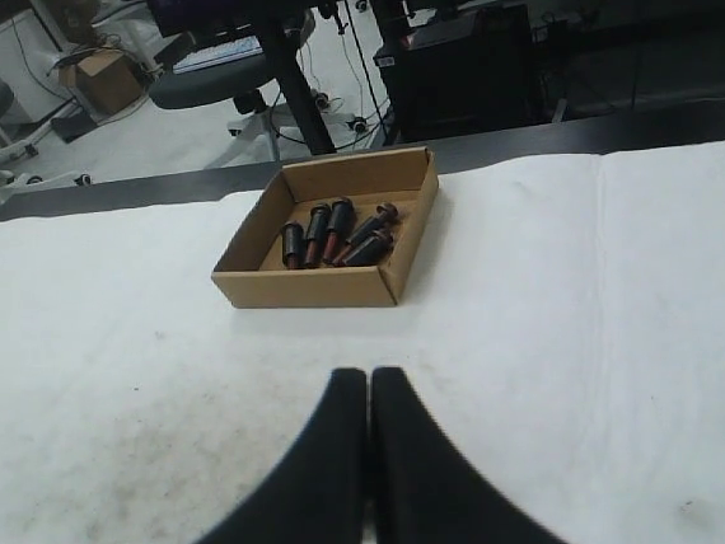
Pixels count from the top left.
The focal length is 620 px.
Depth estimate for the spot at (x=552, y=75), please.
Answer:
197.8 cm
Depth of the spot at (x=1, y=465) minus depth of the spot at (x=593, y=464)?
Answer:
15.4 cm
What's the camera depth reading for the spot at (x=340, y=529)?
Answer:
6.9 cm
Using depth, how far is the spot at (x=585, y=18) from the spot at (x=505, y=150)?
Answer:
172.5 cm
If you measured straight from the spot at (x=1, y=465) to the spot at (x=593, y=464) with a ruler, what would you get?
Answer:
42.2 cm
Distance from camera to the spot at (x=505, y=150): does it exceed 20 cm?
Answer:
yes
